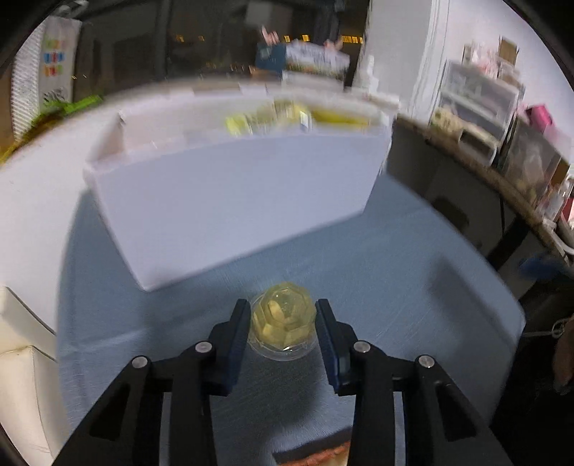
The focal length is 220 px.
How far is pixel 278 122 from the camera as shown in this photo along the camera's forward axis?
21.4 centimetres

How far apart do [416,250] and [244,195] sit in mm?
229

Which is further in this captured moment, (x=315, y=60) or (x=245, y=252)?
(x=315, y=60)

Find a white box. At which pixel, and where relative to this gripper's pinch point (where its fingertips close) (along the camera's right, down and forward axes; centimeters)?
(237, 201), offset (-3.4, -7.0, 3.2)

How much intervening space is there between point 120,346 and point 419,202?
1.577ft

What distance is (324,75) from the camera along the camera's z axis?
636 millimetres

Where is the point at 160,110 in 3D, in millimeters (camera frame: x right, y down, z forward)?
(-167, -187, 222)

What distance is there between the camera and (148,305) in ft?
0.523

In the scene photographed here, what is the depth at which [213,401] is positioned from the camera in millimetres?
119

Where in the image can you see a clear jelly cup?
[283, 319]

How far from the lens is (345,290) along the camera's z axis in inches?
7.81

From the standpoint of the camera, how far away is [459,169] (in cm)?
89.0

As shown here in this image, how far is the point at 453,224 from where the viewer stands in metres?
1.014

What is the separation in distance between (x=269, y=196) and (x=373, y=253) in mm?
138

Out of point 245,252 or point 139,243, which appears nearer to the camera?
point 139,243

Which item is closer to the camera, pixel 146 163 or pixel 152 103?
pixel 146 163

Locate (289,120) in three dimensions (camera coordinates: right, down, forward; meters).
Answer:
(0.007, -0.141, 0.213)

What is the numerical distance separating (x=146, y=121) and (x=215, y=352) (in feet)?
0.993

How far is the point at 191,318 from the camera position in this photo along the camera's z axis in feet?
0.525
